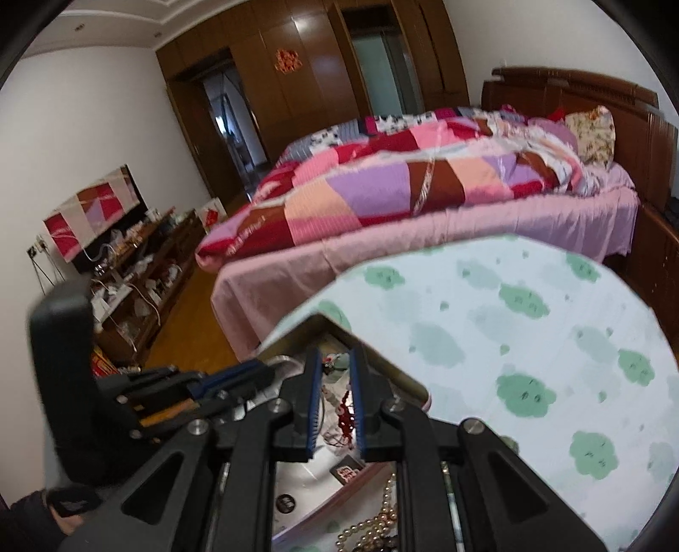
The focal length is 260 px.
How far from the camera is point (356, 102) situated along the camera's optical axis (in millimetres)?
2431

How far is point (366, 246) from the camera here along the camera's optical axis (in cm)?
72.6

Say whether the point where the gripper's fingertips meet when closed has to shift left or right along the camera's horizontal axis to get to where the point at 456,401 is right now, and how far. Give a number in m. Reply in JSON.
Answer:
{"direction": "right", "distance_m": 0.113}

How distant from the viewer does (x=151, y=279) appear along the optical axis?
5.053 ft

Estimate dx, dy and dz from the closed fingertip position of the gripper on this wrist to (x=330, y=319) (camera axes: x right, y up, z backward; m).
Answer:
(-0.002, 0.007, -0.132)

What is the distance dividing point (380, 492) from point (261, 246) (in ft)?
2.437

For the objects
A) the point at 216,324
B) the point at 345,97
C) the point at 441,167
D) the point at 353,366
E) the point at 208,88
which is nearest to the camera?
the point at 353,366

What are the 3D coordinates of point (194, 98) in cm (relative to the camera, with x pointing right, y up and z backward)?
(-190.8, 266.0, -249.2)

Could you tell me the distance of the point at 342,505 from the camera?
15.5cm

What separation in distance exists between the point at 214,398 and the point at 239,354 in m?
0.904

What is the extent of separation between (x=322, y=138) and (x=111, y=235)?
1.637 metres

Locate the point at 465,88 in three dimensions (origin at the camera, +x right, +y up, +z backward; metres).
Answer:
(1.644, 2.472, -2.136)

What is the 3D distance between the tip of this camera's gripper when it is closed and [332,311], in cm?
19.3

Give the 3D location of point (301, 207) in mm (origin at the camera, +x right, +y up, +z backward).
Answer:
(-93, 255, -774)

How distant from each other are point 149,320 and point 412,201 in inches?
64.32

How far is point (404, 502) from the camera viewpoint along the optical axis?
0.043 meters

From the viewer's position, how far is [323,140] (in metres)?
1.556

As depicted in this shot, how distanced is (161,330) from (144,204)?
112.4cm

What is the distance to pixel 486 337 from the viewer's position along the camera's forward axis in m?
0.235

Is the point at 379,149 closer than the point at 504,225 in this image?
No

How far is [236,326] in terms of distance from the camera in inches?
35.16

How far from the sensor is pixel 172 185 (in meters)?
2.266

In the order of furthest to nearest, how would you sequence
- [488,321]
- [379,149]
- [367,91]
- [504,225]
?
[367,91]
[379,149]
[504,225]
[488,321]

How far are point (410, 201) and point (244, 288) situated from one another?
0.581 m

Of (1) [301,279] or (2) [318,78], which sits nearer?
(1) [301,279]

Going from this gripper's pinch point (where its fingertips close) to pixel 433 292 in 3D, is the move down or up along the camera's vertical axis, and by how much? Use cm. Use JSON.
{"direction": "up", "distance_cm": 3.3}

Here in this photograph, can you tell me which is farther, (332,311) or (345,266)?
(345,266)
